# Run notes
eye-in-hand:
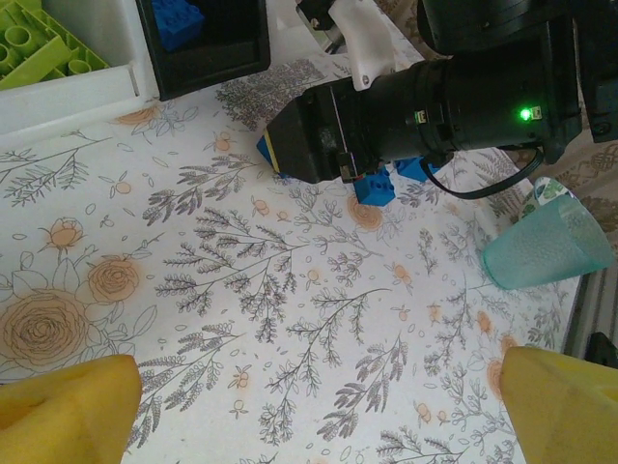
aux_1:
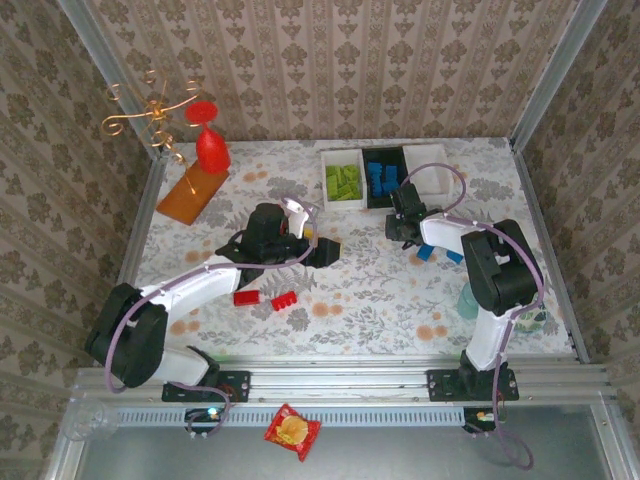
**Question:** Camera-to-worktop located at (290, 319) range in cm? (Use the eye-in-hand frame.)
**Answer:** 26.8 cm, roughly.

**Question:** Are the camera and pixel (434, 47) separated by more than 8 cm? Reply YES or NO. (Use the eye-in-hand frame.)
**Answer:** YES

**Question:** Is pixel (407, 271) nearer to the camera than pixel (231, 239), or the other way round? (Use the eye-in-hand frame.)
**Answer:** Should be pixel (231, 239).

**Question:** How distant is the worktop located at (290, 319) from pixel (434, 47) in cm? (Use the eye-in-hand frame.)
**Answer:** Just about 19.1 cm.

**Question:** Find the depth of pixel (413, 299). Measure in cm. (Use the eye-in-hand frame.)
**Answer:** Somewhere near 33.7 cm.

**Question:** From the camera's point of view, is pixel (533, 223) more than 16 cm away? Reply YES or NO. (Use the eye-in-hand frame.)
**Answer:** YES

